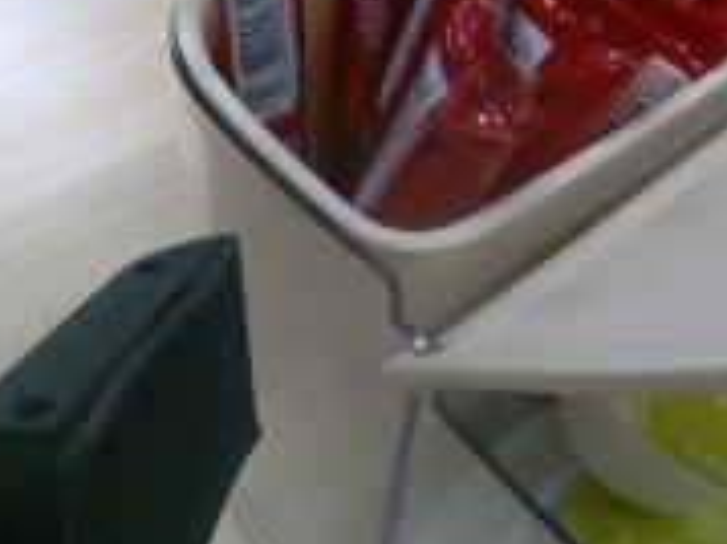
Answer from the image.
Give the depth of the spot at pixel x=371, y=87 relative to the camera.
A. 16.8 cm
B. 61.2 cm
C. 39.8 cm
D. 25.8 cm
A

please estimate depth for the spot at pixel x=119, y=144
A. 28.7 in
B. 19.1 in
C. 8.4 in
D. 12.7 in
D

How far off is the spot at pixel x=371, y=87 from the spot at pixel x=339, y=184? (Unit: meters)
0.022 m

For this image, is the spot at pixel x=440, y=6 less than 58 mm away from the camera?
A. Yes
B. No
B

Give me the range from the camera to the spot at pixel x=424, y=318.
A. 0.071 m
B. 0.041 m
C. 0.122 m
C

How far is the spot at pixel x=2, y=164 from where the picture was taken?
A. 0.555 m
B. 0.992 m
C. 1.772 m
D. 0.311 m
D

